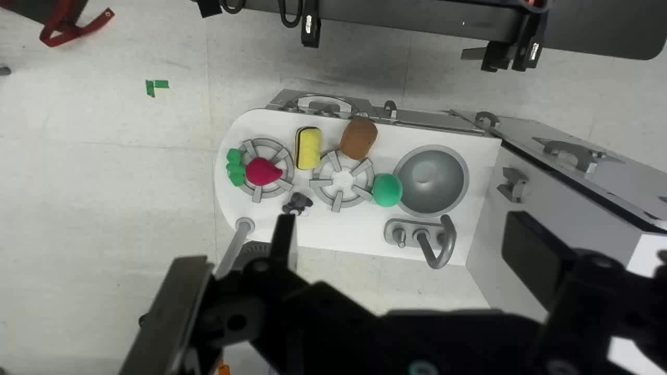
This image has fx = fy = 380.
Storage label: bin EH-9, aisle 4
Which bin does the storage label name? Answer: The label names bin EH-9.
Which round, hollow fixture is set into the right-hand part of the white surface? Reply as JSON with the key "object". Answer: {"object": "sink basin"}
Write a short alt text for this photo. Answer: Overhead view of a toy kitchen with colorful play items
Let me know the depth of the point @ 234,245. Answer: about 31 inches
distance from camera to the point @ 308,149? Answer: about 29 inches
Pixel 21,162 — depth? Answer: about 51 inches
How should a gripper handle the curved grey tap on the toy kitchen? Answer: Grip it lightly and avoid pulling upward, since it is attached to the counter.
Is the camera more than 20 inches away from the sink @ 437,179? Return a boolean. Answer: true
